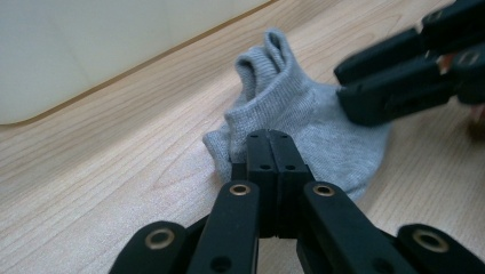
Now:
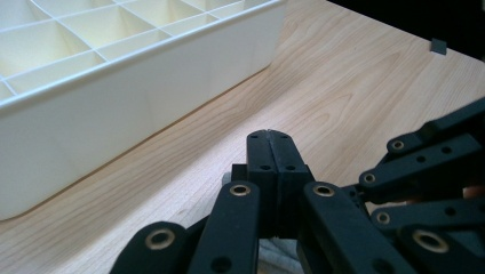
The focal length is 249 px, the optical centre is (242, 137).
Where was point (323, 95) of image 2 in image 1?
[365, 16]
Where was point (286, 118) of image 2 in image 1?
[323, 37]
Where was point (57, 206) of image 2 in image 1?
[67, 115]
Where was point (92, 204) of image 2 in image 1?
[104, 115]
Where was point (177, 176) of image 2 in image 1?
[198, 90]
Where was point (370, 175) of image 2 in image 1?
moved
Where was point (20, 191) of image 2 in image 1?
[22, 86]
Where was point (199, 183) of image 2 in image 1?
[223, 97]
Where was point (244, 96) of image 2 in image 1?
[272, 16]
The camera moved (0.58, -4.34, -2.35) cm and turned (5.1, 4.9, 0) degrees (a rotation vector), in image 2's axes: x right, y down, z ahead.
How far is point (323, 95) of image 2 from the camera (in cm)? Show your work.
Match in image 1: (365, 16)
Lens distortion: small
Corrected for the turn = (365, 16) rotated by (-5.1, -4.9, 0) degrees = (336, 46)
Disparity in y = 46 - 95 = -49 px
Pixels from centre = 46 - 137 = -91 px
Depth = (focal length · move down - pixels from centre · move ahead) / disparity = (249 · (-4.34) - (-91) · (-2.35)) / (-49) = (-1080.66 - 213.85) / (-49) = -1294.51 / (-49) = 26.4 cm
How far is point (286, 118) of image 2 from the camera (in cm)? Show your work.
Match in image 1: (323, 37)
Lens distortion: small
Corrected for the turn = (323, 37) rotated by (-5.1, -4.9, 0) degrees = (298, 64)
Disparity in y = 64 - 118 = -54 px
Pixels from centre = 64 - 137 = -73 px
Depth = (focal length · move down - pixels from centre · move ahead) / disparity = (249 · (-4.34) - (-73) · (-2.35)) / (-54) = (-1080.66 - 171.55) / (-54) = -1252.21 / (-54) = 23.2 cm
